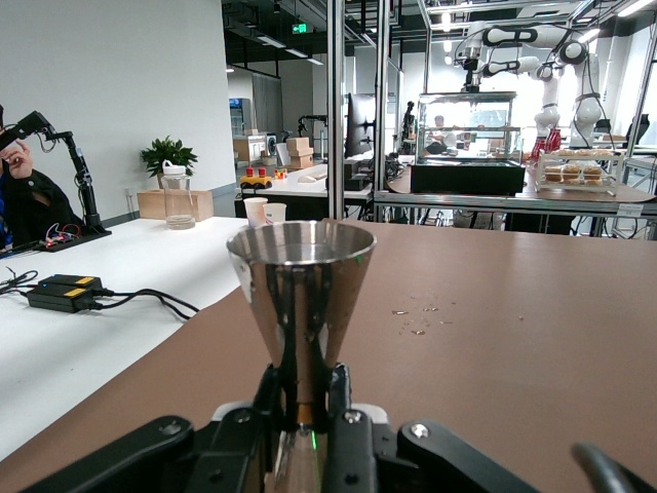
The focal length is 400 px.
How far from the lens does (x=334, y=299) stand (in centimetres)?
12.4

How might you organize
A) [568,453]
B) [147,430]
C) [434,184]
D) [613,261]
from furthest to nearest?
[434,184] > [613,261] > [568,453] > [147,430]

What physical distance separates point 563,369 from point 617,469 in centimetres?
16.5

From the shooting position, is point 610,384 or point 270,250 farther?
point 610,384

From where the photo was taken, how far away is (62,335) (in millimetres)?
623

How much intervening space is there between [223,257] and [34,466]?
64.3 cm

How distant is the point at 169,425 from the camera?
0.110 m

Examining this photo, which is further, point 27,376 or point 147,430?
point 27,376

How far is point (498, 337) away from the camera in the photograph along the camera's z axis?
1.936ft

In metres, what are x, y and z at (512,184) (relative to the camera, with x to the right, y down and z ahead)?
(0.786, -0.289, 1.719)

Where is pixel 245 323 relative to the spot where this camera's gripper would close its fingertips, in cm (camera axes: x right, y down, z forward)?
(-12.7, 5.3, 47.4)

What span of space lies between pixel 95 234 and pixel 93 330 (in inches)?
25.27

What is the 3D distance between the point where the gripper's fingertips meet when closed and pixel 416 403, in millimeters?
328

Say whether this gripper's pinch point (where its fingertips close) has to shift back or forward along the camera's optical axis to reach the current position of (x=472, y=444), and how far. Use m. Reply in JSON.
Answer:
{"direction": "forward", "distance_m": 0.228}

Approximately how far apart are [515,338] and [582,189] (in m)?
1.532

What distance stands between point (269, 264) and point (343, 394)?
0.180 ft

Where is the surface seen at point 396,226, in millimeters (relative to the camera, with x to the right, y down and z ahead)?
(201, -76, 1231)

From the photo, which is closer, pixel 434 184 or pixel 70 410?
pixel 70 410

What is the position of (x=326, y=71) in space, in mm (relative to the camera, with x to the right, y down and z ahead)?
(-14, -534, 1179)

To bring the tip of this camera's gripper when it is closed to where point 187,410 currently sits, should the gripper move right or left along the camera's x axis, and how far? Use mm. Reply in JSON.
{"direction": "left", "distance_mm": 151}

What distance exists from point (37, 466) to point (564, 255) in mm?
1034

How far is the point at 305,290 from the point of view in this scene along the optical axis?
118 millimetres

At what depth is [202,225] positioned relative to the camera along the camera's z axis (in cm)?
130.9

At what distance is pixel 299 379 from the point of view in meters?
0.139

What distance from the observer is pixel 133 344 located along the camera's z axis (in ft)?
1.962

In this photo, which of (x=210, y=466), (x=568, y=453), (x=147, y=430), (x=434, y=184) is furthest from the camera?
(x=434, y=184)

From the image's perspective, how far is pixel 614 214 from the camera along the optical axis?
62.47 inches
